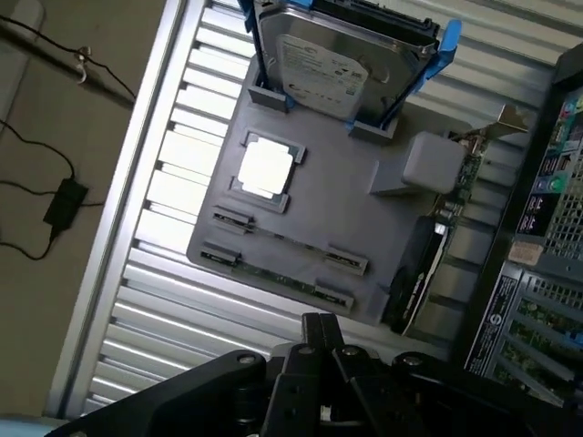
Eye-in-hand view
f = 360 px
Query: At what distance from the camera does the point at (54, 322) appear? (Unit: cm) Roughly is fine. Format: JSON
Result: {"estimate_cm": 124}
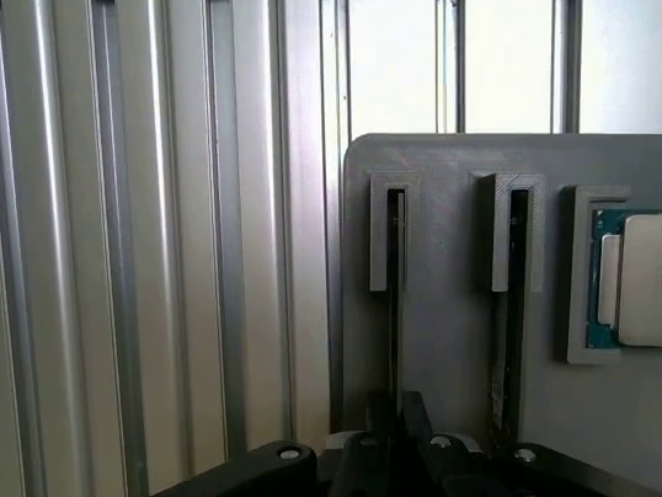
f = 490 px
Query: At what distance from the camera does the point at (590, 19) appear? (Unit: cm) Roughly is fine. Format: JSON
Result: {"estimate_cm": 16}
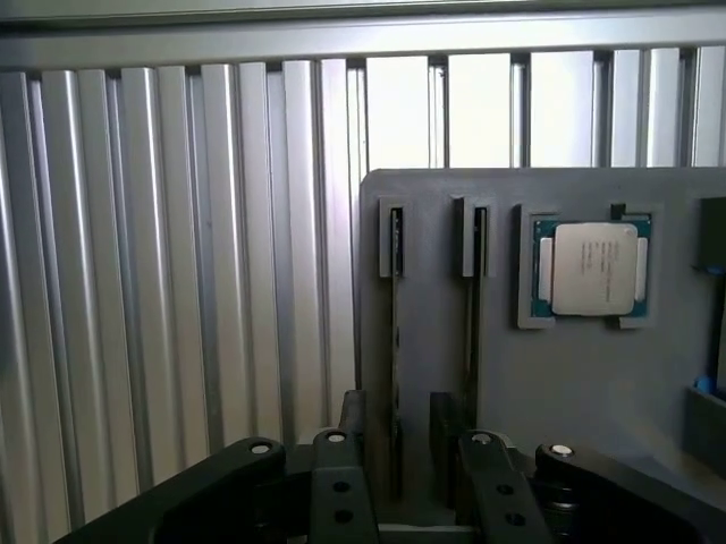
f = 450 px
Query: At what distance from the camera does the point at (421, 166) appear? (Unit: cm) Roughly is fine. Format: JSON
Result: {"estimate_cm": 22}
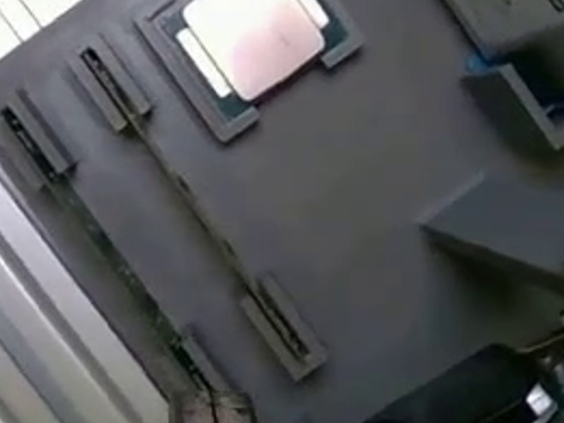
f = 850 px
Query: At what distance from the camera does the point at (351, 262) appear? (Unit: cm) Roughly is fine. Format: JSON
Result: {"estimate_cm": 33}
